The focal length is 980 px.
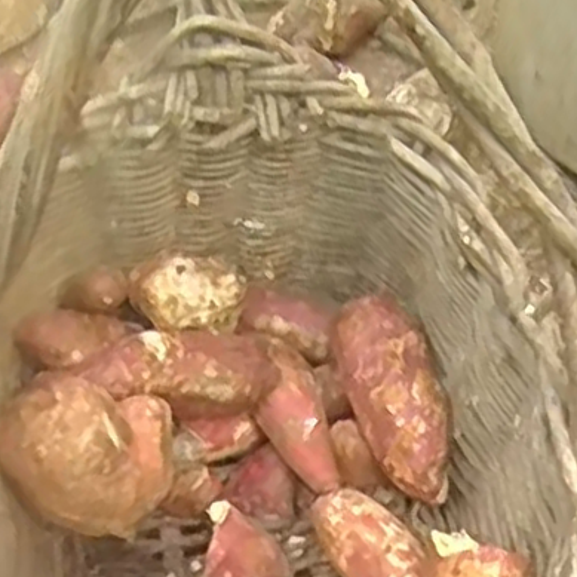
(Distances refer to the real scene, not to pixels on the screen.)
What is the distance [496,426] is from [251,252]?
0.824ft

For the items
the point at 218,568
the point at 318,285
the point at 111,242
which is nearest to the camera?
the point at 218,568

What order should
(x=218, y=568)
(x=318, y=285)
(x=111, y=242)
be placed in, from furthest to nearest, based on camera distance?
(x=318, y=285)
(x=111, y=242)
(x=218, y=568)

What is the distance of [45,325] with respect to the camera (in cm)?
68.4

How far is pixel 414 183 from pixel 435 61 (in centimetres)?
28.5

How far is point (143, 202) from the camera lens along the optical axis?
679 millimetres

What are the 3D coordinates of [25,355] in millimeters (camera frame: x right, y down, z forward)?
(-186, 48, 694)

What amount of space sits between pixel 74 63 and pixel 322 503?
0.42 metres

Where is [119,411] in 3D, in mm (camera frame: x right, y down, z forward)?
(-107, 78, 615)

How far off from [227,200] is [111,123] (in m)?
0.12

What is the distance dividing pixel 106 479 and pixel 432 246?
0.834 feet

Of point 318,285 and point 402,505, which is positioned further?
point 318,285

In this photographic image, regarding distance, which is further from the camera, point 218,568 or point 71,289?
point 71,289

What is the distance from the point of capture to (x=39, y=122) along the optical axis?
0.33 metres

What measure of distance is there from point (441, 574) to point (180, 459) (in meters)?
0.22

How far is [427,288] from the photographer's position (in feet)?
2.23

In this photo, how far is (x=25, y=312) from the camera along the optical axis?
686 millimetres

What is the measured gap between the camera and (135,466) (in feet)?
1.98

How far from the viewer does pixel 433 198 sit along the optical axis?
605 millimetres

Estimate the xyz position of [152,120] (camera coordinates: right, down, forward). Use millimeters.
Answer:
(-85, -104, 618)

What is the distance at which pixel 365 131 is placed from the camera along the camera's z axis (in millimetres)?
613

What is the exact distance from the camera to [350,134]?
0.62 m

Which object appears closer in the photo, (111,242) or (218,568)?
(218,568)
